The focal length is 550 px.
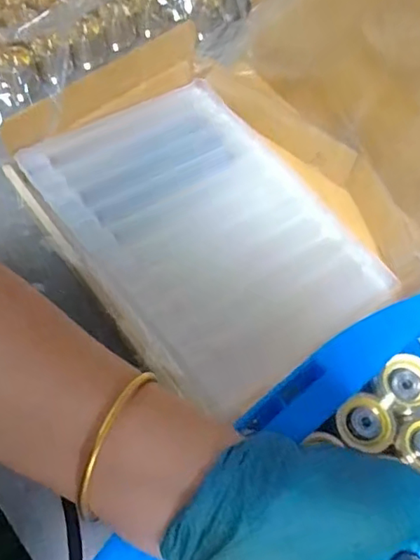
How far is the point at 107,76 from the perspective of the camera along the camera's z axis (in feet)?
1.217

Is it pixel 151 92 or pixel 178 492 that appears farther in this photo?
pixel 151 92

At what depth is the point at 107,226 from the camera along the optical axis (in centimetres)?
34.0

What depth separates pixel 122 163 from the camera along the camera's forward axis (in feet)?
1.216

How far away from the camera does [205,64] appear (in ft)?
1.346

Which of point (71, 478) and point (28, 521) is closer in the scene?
point (71, 478)

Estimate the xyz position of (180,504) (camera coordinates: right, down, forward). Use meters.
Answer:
(-0.011, 0.080, 0.194)

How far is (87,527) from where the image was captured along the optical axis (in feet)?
0.725

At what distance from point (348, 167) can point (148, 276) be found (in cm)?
16.3

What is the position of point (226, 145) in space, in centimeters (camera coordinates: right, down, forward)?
(1.1, -9.9, 40.6)

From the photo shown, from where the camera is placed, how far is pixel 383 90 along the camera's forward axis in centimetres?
35.1

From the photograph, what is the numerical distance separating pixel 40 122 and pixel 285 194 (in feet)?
0.583

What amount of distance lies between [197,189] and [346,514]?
23.3 cm

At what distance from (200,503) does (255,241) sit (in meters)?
0.197

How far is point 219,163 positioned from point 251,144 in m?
0.041

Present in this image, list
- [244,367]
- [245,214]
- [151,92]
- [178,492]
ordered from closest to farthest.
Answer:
1. [178,492]
2. [244,367]
3. [245,214]
4. [151,92]

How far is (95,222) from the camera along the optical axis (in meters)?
0.339

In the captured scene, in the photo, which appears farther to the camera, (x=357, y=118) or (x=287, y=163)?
(x=287, y=163)

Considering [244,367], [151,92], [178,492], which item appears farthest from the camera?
[151,92]

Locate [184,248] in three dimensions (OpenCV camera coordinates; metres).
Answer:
(-0.017, -0.020, 0.347)

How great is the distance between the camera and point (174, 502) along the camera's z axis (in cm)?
19.5

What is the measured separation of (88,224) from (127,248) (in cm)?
2.9

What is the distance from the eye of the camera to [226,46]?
40.2 centimetres
